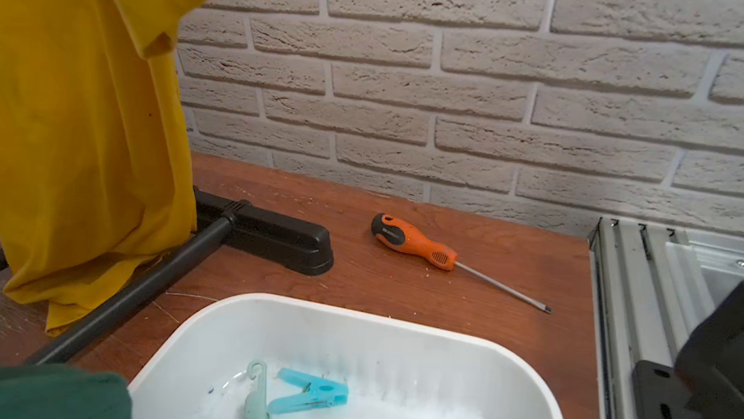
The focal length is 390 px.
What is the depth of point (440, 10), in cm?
44.3
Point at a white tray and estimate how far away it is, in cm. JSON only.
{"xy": [441, 385], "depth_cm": 28.1}
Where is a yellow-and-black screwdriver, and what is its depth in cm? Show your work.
Location: (394, 232)
Opposite edges: (372, 221), (550, 311)
Size in pixels = sqrt((550 - 372)^2 + (311 - 221)^2) = 199 px
Real size ≈ 19.9 cm
Depth = focal length * real size / size in pixels = 390 * 19.9 / 199 = 39.0 cm
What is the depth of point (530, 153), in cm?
48.2
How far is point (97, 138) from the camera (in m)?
0.279
